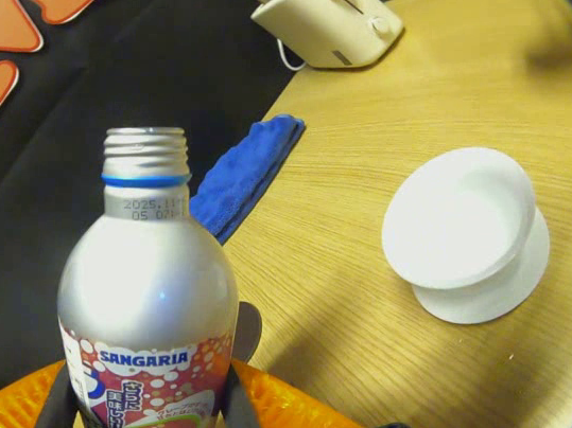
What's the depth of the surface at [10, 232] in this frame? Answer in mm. roughly 409 mm
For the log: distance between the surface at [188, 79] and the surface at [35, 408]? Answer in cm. roughly 58.7 cm
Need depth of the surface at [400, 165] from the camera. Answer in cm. roughly 29.9 cm
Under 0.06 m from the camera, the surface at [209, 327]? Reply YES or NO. NO
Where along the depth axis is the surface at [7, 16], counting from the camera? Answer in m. roughly 0.321 m
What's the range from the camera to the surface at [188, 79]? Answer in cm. roughly 53.9 cm
